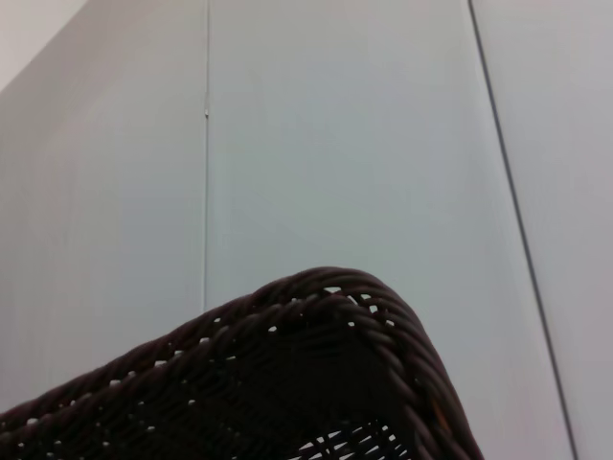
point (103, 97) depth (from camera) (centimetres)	91.3
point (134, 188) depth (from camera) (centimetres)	79.3
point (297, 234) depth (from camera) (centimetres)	60.6
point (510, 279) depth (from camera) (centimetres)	45.3
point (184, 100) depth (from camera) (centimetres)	78.9
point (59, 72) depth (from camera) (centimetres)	102.4
